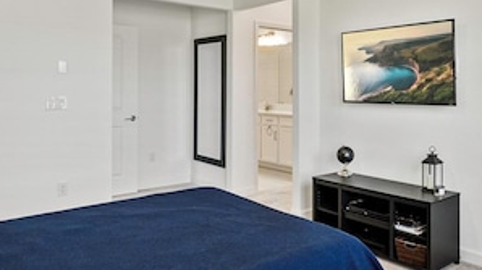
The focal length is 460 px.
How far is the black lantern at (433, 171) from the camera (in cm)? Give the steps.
Endpoints: (433, 147), (433, 194)
Physical span ≈ 35.7 cm
Span in pixels = 194 - 147 = 47 px
Depth = focal length × physical span / span in pixels = 460 × 35.7 / 47 = 349.4 cm
